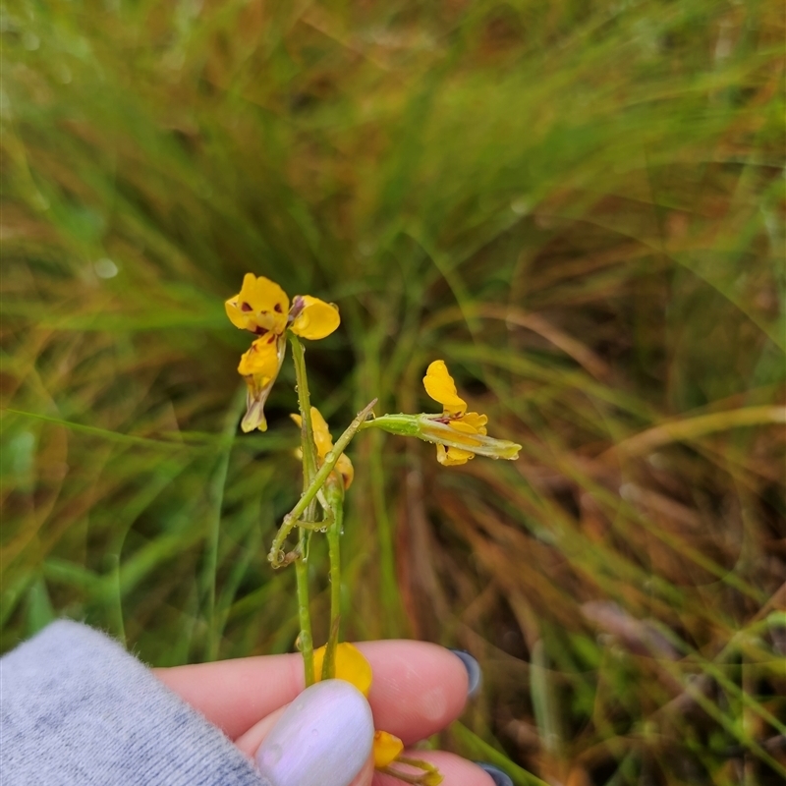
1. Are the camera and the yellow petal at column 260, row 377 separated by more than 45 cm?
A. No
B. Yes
A
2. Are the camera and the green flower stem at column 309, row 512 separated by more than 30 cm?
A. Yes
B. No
B
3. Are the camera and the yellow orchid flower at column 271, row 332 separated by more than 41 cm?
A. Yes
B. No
B
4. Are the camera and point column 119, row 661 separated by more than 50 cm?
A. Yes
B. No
B
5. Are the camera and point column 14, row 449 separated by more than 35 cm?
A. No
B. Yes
A
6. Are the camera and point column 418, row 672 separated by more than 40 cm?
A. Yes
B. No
B
